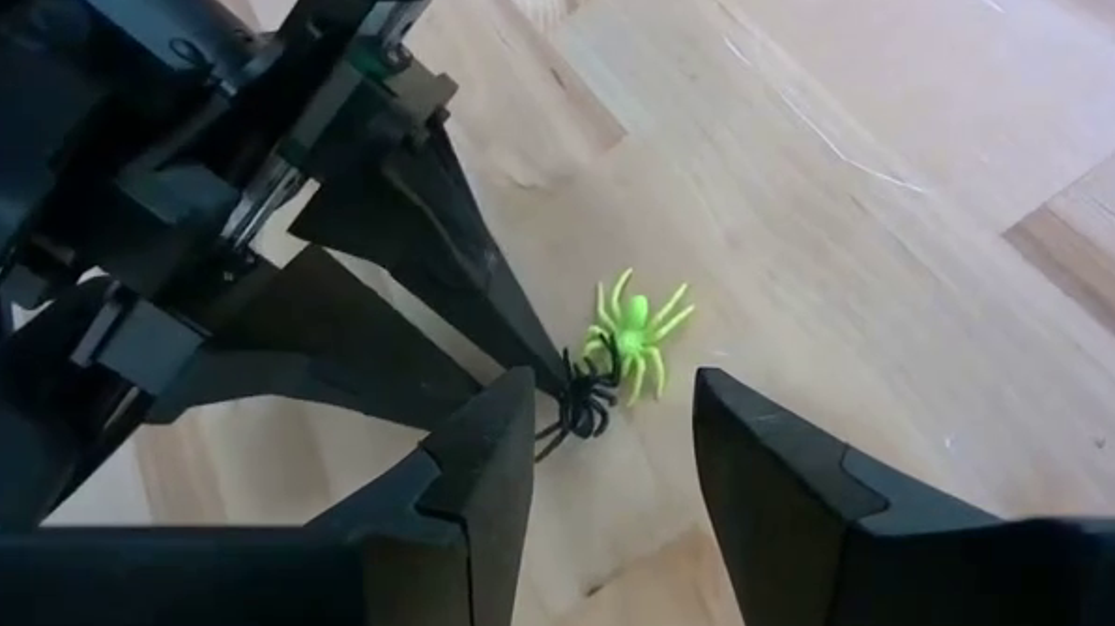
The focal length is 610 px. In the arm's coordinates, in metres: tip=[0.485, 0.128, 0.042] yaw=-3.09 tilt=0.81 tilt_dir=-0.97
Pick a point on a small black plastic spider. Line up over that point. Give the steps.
Small black plastic spider: pixel (586, 395)
Spot straight below the gripper: (695, 423)
Error right in the image ≈ -0.025 m
Error up in the image ≈ 0.007 m
Image right, in the arm's axes = (cos(yaw), sin(yaw)) = (cos(-3.09), sin(-3.09)) = (-0.999, -0.052)
Image up, in the arm's axes = (-sin(yaw), cos(yaw)) = (0.052, -0.999)
Move = error right * image right + error up * image up = -0.025 * (-0.999, -0.052) + 0.007 * (0.052, -0.999) = (0.025, -0.006) m
New position = tip + move = (0.485, 0.128) + (0.025, -0.006) = (0.510, 0.122) m
Distance to move = sqrt(0.025^2 + (-0.006)^2) = 0.026 m
Lined up before the move (within 0.02 m)? 0.026 >= 0.02, so no
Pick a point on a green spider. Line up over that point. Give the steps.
Green spider: pixel (637, 331)
Spot straight below the gripper: (695, 423)
Error right in the image ≈ -0.013 m
Error up in the image ≈ 0.023 m
Image right, in the arm's axes = (cos(yaw), sin(yaw)) = (cos(-3.09), sin(-3.09)) = (-0.999, -0.052)
Image up, in the arm's axes = (-sin(yaw), cos(yaw)) = (0.052, -0.999)
Move = error right * image right + error up * image up = -0.013 * (-0.999, -0.052) + 0.023 * (0.052, -0.999) = (0.014, -0.022) m
New position = tip + move = (0.485, 0.128) + (0.014, -0.022) = (0.499, 0.106) m
Distance to move = sqrt(0.014^2 + (-0.022)^2) = 0.026 m
Lined up before the move (within 0.02 m)? 0.026 >= 0.02, so no
